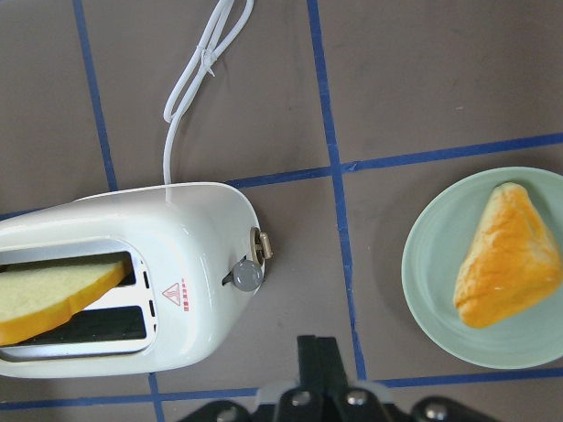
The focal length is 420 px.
Between pixel column 385, row 276 and pixel column 107, row 414, which is further from where the shot was taken? Pixel column 107, row 414
If you measured straight from pixel column 385, row 276 to pixel column 78, row 172 with a ruler, what would you get in centimeters? 35.6 centimeters
Looking at this photo, what's the depth of pixel column 21, row 136 in centimeters? 47.8 centimeters
Need depth of pixel column 148, row 51 from the camera. (in centimeters) 44.1 centimeters
